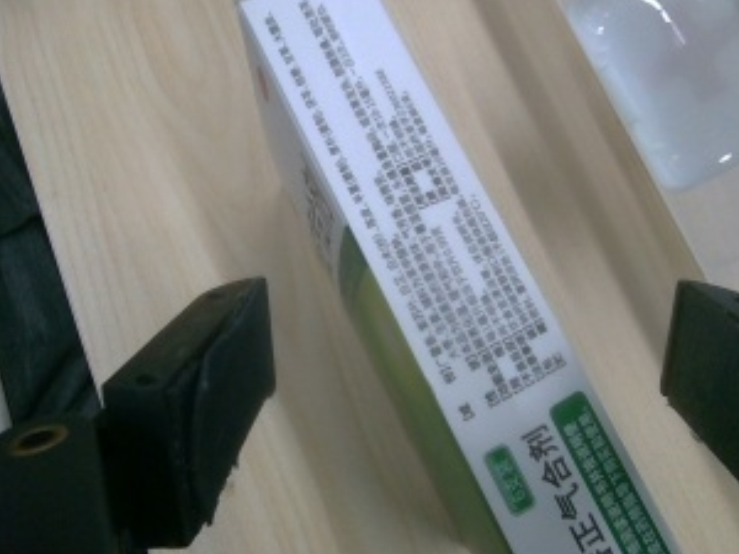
Question: how far between the surface at (x=518, y=38) and the surface at (x=84, y=57)
(Unit: inches) Tell me briefly.
Answer: Roughly 6.5 inches.

Question: From this vantage point, how far off is the surface at (x=208, y=97), in inches? Tell me briefly.
Answer: About 7.9 inches from the camera.

Question: The surface at (x=323, y=417) is how far from the camera, in inches? Tell me briefly.
Answer: Roughly 7.1 inches.

Question: How far away from the viewer does the surface at (x=363, y=193) sit, in inches? Tell me briefly.
Answer: Its depth is about 3.8 inches.

Question: I'd like the distance from the camera to the surface at (x=518, y=38). (Unit: inches) Tell me briefly.
Answer: Close to 8.4 inches.

Question: How much distance separates the camera from the surface at (x=634, y=501), in inches? Tell me briefly.
Answer: I'd say 3.5 inches.

Question: How far back from the lens is the surface at (x=84, y=57), in inches? Tell me briefly.
Answer: 7.9 inches.

